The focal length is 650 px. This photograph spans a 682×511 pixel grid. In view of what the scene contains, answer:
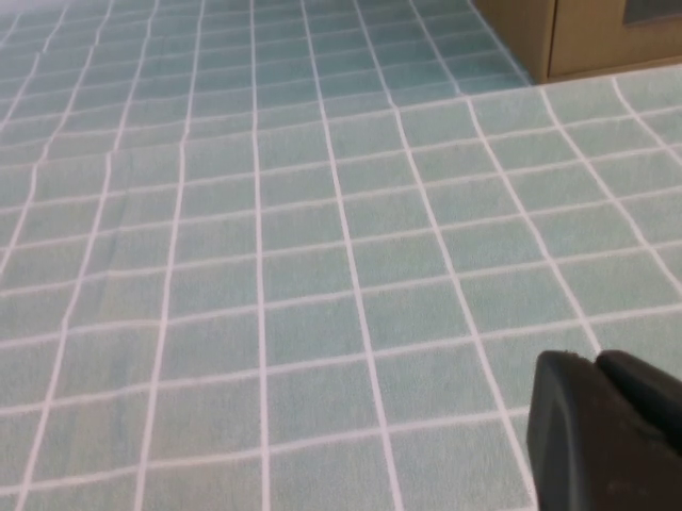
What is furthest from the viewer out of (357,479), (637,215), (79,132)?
(79,132)

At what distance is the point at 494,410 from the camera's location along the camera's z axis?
0.271 meters

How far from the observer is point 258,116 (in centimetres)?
48.2

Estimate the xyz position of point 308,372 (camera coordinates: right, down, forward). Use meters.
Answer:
(-0.016, 0.051, 0.297)

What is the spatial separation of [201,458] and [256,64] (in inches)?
14.74

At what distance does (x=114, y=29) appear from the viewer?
2.137 ft

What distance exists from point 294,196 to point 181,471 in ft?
0.617

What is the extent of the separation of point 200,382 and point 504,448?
5.42 inches

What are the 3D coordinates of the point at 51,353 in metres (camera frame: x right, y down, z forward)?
(-0.146, 0.046, 0.326)

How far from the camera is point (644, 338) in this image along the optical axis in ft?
0.950

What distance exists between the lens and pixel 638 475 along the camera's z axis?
0.255ft

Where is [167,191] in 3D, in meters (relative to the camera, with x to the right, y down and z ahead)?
(-0.114, -0.046, 0.423)

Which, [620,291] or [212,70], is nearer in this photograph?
[620,291]

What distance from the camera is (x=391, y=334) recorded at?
1.011 ft

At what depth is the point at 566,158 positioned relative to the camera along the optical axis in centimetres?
39.6

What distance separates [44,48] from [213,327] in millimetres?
453

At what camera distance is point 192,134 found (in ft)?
1.554

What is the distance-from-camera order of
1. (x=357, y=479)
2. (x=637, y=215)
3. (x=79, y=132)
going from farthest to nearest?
(x=79, y=132), (x=637, y=215), (x=357, y=479)

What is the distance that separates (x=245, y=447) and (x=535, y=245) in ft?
0.591

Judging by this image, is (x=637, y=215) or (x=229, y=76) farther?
(x=229, y=76)

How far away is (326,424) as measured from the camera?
27.6 centimetres

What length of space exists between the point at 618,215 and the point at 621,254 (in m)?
0.032
